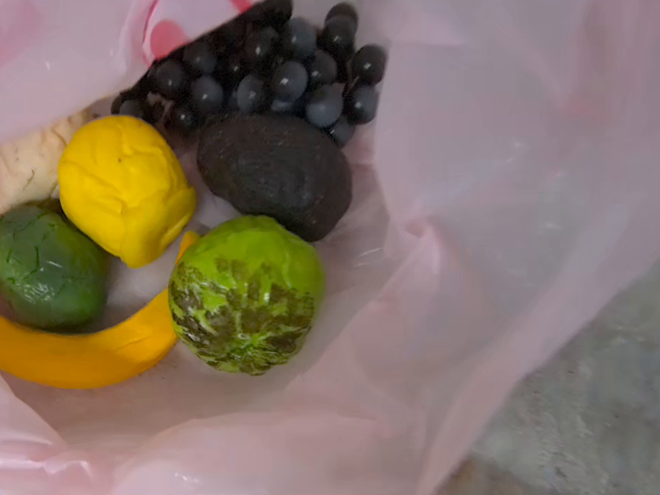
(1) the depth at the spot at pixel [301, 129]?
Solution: roughly 24.8 cm
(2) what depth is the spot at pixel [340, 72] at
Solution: roughly 28.3 cm
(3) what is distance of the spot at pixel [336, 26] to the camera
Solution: roughly 27.3 cm
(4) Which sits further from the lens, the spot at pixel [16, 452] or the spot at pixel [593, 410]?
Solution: the spot at pixel [593, 410]
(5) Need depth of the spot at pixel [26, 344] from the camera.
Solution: roughly 21.8 cm
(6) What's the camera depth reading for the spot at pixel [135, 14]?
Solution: roughly 14.7 cm
